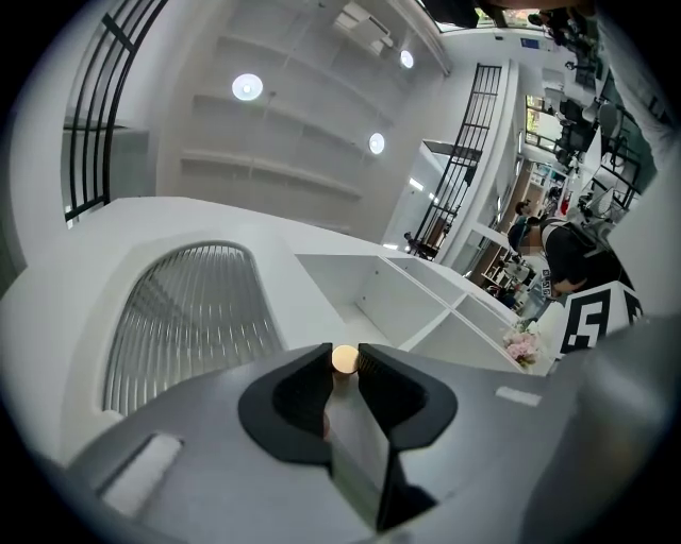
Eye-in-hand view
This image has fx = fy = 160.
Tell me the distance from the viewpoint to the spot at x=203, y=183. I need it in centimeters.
262.1 cm.
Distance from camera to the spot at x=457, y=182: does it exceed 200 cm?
Yep.
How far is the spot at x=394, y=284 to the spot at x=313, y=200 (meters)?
4.180 m.
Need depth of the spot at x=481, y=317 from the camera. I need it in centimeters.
51.5 cm.
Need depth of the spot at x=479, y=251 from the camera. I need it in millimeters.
4546 mm.
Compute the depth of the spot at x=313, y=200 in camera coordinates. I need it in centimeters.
411.8 cm.
